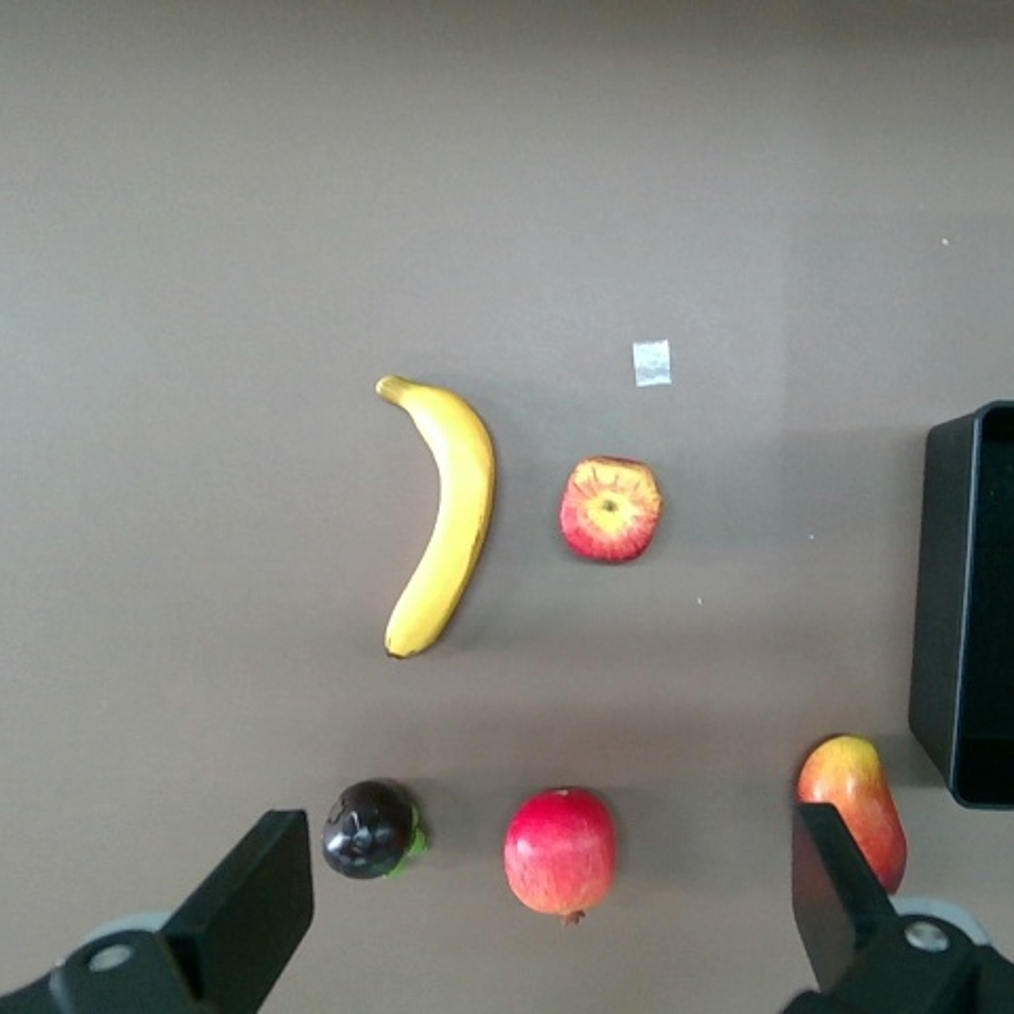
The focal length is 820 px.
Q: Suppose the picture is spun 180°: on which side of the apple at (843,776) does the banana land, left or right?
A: right
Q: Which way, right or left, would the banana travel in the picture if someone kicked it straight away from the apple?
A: left
